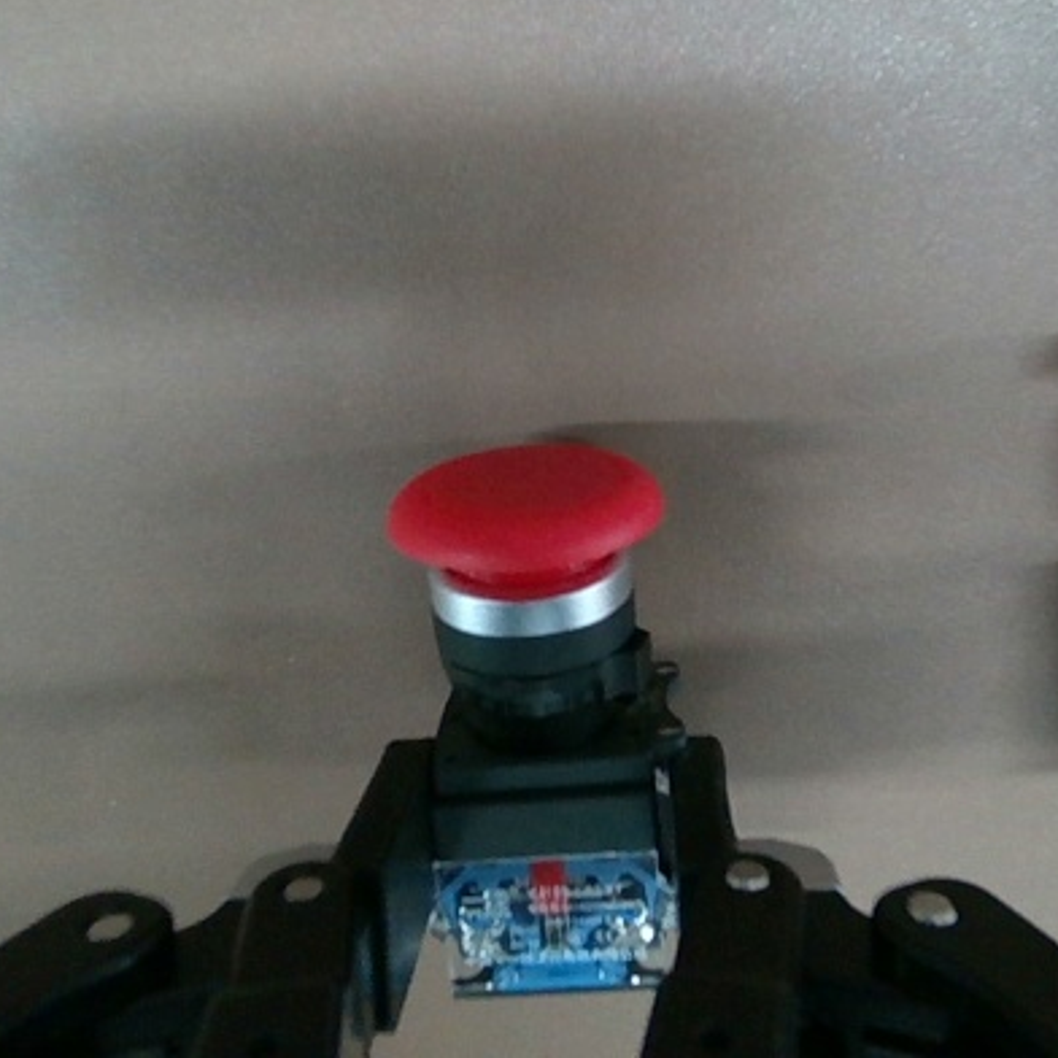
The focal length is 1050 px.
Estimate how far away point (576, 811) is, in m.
0.142
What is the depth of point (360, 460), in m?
0.171
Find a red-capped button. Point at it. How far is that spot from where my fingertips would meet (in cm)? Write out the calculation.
Where the fingertips would meet: pixel (550, 794), depth ≈ 16.4 cm
Red-capped button: pixel (519, 519), depth ≈ 13.7 cm
Ahead = object depth - fingertip depth = 13.7 - 16.4 = -2.7 cm
Right of the fingertips ≈ -0.2 cm
Down from the fingertips ≈ -4.6 cm
Total distance = √(ahead² + right² + down²) = √((-2.7)² + (-0.2)² + (-4.6)²) = 5.3 cm
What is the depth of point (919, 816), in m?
0.183
